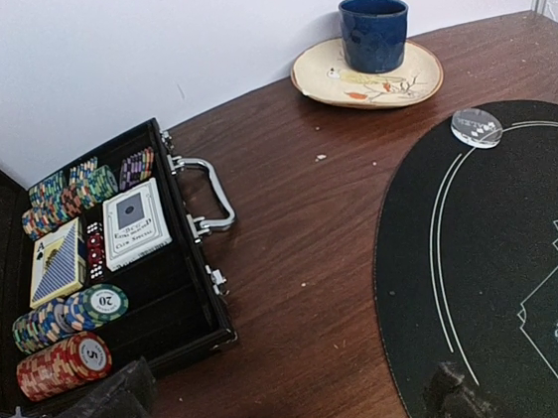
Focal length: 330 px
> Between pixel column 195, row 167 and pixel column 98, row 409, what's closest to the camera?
pixel column 98, row 409
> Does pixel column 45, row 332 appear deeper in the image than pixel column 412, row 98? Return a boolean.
false
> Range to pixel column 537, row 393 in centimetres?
16.0 cm
